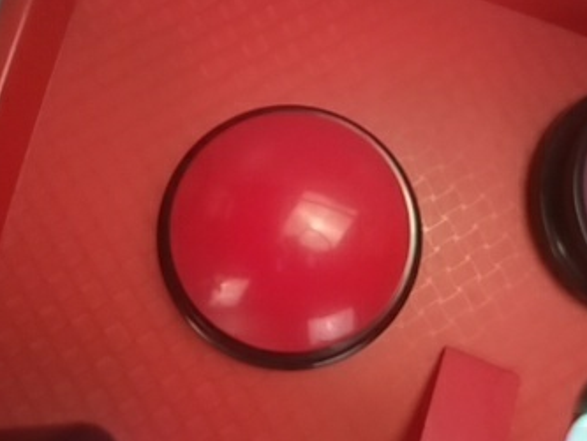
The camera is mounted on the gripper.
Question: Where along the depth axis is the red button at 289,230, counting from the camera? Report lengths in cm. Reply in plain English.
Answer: Somewhere near 16.7 cm.

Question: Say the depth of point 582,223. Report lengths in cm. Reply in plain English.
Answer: Close to 18.0 cm.

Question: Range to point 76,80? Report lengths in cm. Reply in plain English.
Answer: Its depth is about 20.4 cm.

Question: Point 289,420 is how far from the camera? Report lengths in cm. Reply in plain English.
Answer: The depth is 19.5 cm.

